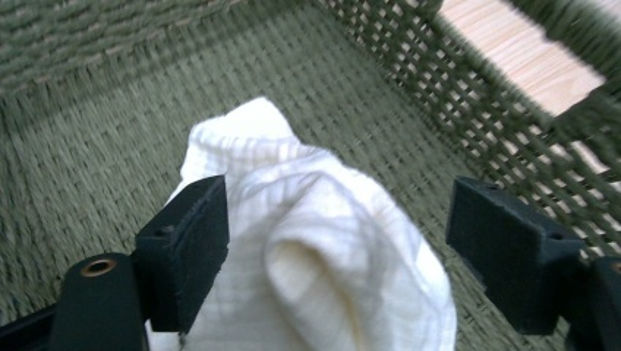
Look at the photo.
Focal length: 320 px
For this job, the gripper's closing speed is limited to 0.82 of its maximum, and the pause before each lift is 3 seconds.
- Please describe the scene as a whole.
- The view looks down into a dark green woven basket that holds a crumpled white cloth. Two black gripper fingers enter from the lower left and lower right. A light wood-toned surface is visible beyond the basket in the upper right corner.
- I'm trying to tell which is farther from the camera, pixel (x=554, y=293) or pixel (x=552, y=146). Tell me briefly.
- Pixel (x=552, y=146) is deeper.
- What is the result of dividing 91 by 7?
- The result of dividing 91 by 7 is 13.
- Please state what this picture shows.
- The picture shows a crumpled white cloth lying in a dark green woven basket, with the black fingers of a gripper on either side of it.
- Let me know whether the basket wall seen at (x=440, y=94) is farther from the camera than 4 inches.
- yes
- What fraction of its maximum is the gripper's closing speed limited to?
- The closing speed is limited to 0.82 of its maximum.
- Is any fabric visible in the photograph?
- Yes, fabric is visible.
